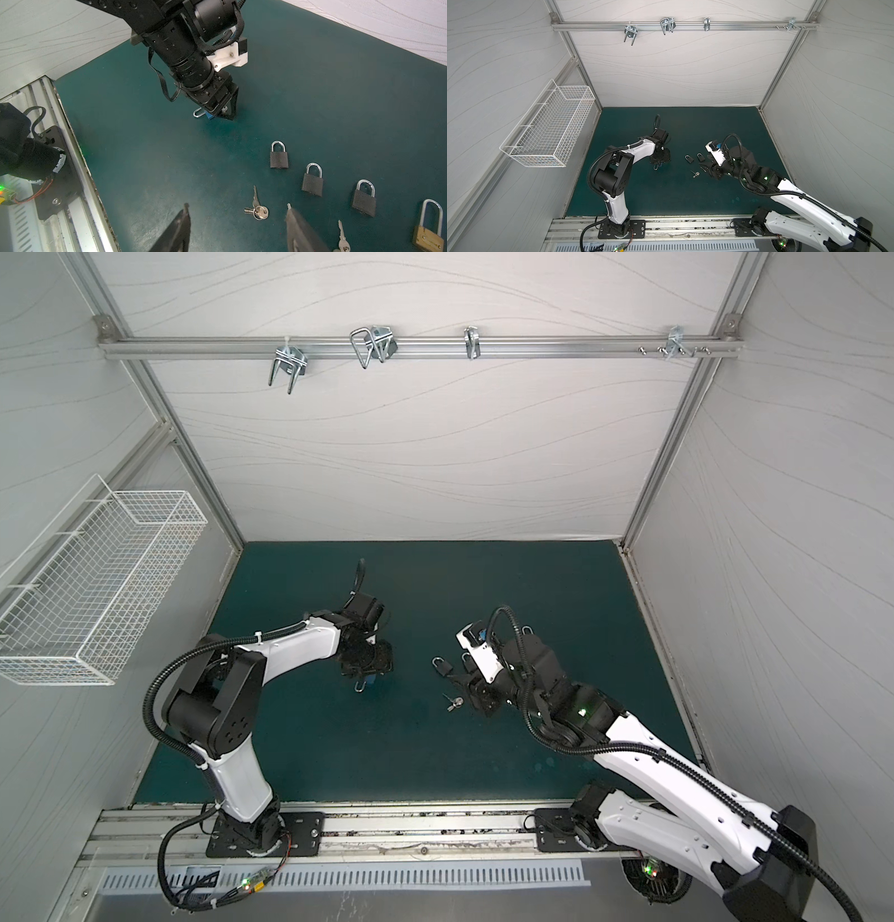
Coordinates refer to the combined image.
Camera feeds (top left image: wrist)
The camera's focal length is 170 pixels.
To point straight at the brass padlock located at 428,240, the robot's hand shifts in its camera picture down.
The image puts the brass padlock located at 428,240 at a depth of 24 cm.
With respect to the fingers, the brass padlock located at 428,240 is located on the right.
